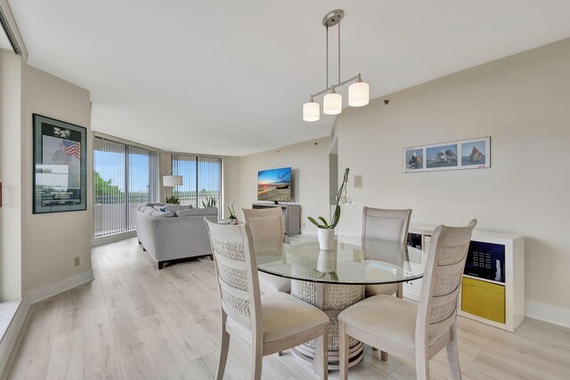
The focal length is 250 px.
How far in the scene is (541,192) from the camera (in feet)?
7.38

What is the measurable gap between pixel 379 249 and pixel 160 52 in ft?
8.45

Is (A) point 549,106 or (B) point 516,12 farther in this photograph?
(A) point 549,106

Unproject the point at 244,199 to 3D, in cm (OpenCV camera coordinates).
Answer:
(-146, 35, 900)

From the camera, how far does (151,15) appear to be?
1.78 meters

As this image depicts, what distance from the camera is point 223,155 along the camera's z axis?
895 centimetres

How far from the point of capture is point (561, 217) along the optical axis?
216 centimetres

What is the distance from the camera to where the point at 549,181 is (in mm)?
2219

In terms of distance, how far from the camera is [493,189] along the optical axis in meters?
2.50

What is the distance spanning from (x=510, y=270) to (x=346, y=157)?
7.61ft

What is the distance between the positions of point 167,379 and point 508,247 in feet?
9.12

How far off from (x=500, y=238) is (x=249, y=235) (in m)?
2.27

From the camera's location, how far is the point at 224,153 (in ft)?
27.9

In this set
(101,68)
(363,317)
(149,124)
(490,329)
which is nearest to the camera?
(363,317)

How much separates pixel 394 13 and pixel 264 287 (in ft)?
7.53

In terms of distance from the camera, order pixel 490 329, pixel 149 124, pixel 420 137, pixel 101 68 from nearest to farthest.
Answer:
pixel 490 329 → pixel 101 68 → pixel 420 137 → pixel 149 124

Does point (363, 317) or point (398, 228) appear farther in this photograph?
point (398, 228)

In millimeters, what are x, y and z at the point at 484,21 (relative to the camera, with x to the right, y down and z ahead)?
(1504, -1272, 1888)

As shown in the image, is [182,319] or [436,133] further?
[436,133]

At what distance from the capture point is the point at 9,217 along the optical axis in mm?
2314

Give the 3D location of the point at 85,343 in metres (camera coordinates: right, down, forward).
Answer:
(-1.53, 1.17, 1.91)

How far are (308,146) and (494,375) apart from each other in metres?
5.38

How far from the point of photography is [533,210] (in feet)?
7.51
